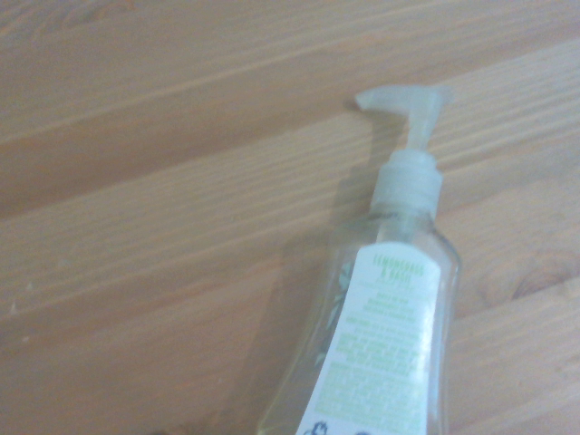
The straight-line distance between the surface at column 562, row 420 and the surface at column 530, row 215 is 8.8 cm.
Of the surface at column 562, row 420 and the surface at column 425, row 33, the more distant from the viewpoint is the surface at column 425, row 33.
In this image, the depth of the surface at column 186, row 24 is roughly 27.2 cm.
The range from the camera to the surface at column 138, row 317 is 23.7 cm.
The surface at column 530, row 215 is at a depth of 25.0 cm.
